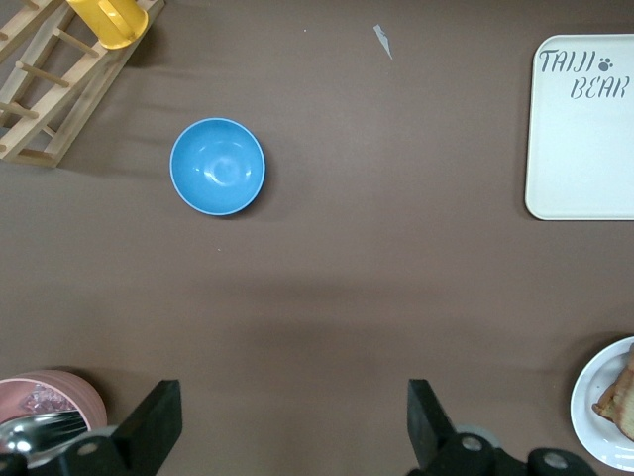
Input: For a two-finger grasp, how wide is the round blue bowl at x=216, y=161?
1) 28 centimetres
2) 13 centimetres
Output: 2
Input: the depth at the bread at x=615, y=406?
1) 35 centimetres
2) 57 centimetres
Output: 2
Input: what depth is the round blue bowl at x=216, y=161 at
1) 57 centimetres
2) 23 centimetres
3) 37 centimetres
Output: 1
